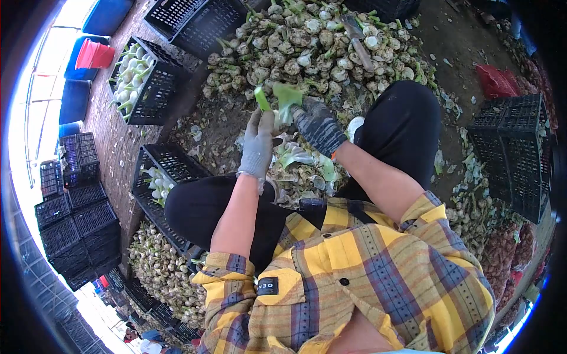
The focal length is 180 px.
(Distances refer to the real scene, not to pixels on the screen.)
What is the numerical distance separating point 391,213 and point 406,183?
0.203 ft

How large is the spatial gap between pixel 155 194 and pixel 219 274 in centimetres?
74.2

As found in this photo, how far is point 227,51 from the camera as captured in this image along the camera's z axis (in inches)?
23.95

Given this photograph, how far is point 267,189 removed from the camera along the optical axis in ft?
1.918

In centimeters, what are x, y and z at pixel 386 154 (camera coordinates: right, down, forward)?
(18.1, -3.8, 28.7)

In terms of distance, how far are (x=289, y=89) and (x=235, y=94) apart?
20.51 inches

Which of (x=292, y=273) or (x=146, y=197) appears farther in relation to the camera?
(x=146, y=197)

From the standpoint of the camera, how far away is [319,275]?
0.677 ft

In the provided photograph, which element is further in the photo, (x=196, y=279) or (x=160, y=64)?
(x=160, y=64)

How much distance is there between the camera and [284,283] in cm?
20.7

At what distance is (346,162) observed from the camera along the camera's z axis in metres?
0.285

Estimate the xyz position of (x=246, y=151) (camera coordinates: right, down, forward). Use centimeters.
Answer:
(-6.8, -4.3, 31.8)

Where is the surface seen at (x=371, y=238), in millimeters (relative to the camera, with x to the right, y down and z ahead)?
(116, 86, 215)

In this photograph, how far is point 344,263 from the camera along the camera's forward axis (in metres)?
0.210

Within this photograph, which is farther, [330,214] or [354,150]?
[330,214]

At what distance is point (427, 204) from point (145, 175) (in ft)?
3.645

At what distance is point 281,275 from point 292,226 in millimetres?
174

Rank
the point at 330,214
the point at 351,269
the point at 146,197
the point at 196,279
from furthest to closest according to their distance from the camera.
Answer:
the point at 146,197
the point at 330,214
the point at 196,279
the point at 351,269

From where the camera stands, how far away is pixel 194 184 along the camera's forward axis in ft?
1.045

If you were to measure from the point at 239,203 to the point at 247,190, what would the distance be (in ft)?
0.083

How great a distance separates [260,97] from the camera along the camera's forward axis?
1.029 ft

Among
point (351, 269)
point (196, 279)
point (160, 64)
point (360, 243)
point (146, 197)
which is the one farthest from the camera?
point (146, 197)

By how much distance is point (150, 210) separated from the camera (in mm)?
710
